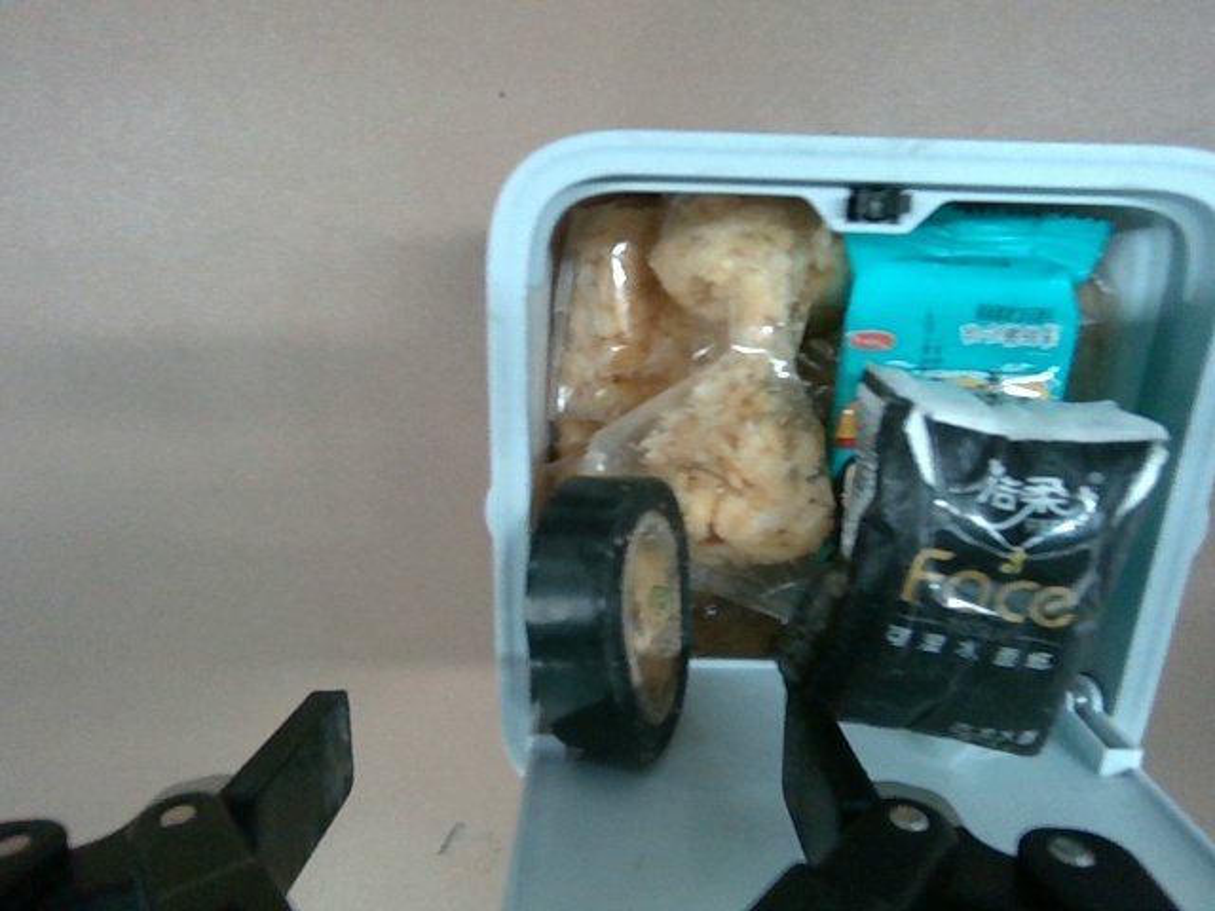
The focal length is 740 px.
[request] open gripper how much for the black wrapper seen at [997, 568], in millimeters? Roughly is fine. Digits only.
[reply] 50
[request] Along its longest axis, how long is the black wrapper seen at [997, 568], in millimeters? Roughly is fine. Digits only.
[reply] 72
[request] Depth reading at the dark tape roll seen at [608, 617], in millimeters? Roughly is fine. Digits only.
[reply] 143
